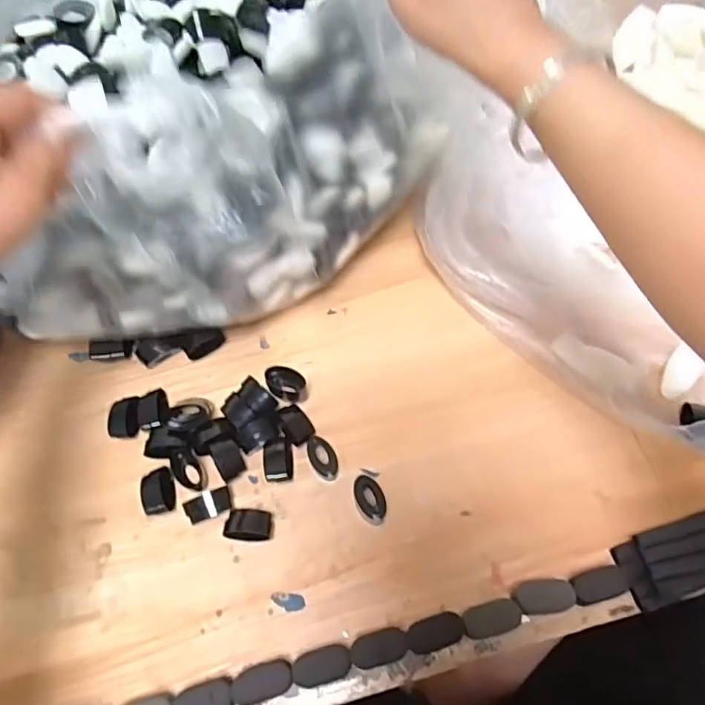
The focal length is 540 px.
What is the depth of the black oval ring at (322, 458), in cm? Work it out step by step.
Opposite edges: (309, 438), (336, 478)
Real size ≈ 3.6 cm
Size in pixels = √((336 − 309)² + (478 − 438)²) = 48 px
Distance from the camera = focal length × real size / size in pixels = 540 × 3.6 / 48 = 40.5 cm
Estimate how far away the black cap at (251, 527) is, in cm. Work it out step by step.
Opposite edges: (224, 523), (273, 527)
Real size ≈ 3.4 cm
Size in pixels = √((273 − 224)² + (527 − 523)²) = 49 px
Distance from the camera = focal length × real size / size in pixels = 540 × 3.4 / 49 = 37.5 cm
